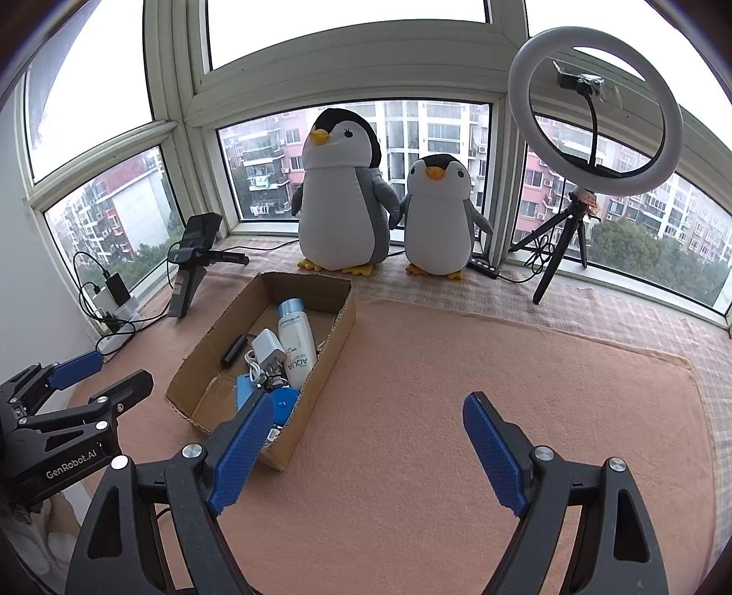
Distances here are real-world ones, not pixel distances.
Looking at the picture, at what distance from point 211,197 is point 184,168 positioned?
0.387ft

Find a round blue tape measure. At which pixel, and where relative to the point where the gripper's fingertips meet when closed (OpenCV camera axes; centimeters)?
[282, 403], offset (-9.9, 6.2, 17.9)

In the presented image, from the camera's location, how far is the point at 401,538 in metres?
0.210

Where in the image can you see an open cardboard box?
(339, 321)

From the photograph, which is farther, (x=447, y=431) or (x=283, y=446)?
(x=447, y=431)

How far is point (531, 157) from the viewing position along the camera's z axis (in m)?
0.376

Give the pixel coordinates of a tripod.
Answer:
(595, 115)

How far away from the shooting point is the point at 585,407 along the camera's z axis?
0.920 ft

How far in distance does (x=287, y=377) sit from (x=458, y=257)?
0.335 m

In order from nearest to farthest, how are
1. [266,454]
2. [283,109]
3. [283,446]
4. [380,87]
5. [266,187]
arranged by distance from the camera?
1. [266,454]
2. [283,446]
3. [380,87]
4. [283,109]
5. [266,187]

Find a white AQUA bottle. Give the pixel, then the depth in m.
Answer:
[296, 341], 0.362 m

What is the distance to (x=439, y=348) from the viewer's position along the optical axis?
0.381m

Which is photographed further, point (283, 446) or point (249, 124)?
point (249, 124)

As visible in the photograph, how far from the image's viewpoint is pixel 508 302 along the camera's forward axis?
1.447 ft

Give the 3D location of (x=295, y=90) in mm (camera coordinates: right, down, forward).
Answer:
(-133, -422, 387)

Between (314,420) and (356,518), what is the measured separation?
0.126 meters

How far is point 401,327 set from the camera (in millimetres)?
415

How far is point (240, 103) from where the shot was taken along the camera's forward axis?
16.52 inches

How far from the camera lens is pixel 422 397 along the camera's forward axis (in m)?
0.328

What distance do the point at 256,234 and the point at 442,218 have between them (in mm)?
500

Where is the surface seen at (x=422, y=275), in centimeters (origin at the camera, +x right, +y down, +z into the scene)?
(10.2, -7.8, 51.0)
